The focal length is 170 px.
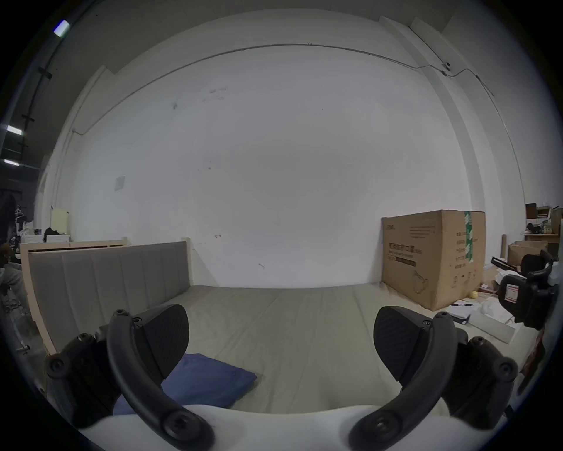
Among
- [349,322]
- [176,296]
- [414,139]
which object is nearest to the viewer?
[349,322]

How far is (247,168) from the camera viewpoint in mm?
1190

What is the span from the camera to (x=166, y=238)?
1195mm

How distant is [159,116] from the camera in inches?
49.06

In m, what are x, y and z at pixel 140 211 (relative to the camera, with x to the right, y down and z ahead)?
(-1.350, -0.141, 1.212)

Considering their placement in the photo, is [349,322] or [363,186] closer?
[349,322]

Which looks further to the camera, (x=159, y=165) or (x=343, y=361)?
(x=159, y=165)

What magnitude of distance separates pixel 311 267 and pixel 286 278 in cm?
20.1

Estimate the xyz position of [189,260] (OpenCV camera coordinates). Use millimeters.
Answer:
(-720, 267, 1157)

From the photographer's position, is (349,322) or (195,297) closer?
(349,322)

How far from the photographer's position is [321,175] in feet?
3.832

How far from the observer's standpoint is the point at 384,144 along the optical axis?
3.783ft

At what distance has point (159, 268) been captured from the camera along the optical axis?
799 mm

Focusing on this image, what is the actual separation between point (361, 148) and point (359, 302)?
1139mm

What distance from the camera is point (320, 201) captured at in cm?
116.3

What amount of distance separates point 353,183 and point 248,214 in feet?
2.688

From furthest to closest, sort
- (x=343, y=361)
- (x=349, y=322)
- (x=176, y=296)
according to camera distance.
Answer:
(x=176, y=296)
(x=349, y=322)
(x=343, y=361)

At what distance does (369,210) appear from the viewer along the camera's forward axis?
114.8 centimetres

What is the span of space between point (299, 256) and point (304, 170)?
0.622 m

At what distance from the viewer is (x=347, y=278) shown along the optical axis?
44.85 inches

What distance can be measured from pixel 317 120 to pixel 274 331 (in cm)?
146.6

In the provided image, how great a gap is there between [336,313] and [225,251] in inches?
33.66

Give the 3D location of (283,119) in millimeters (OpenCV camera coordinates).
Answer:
(15, -884, 1194)
